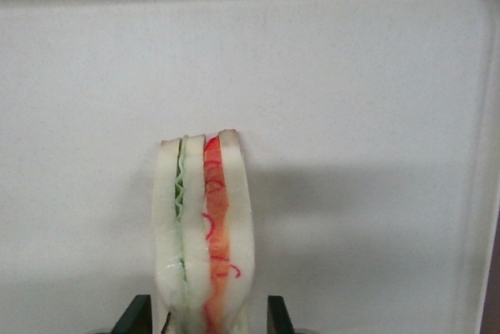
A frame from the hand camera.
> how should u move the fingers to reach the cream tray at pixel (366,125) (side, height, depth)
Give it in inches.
4 to the right, 4 up, 2 forward
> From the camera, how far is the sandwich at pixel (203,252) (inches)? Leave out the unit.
6
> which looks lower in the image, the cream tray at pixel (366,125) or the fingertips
the fingertips
